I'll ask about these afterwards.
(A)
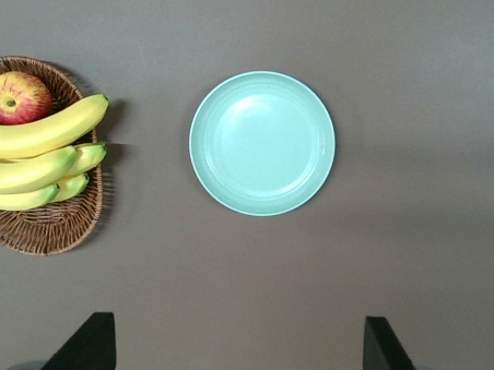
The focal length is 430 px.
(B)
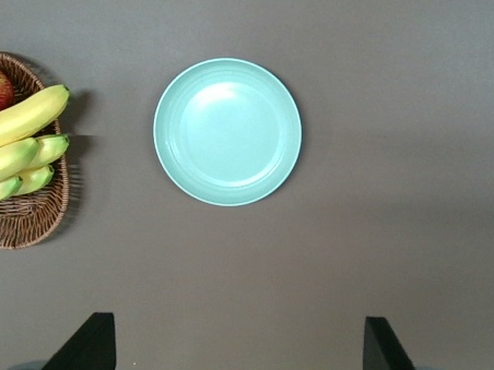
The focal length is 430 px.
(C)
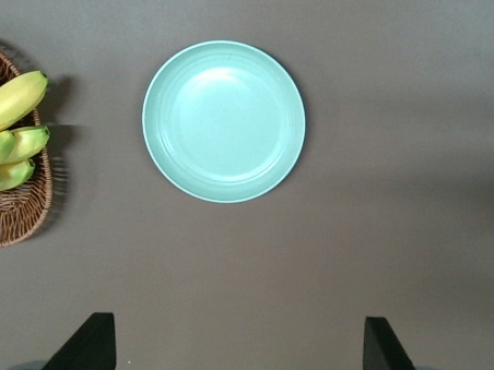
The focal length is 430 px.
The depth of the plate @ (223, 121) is 0.532 m.
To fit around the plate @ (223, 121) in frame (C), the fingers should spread 0.198 m.
